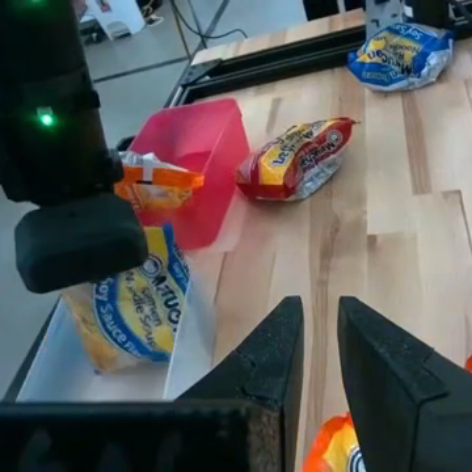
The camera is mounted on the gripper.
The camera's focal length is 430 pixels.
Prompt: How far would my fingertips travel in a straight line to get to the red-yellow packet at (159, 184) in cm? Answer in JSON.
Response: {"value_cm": 30.5}

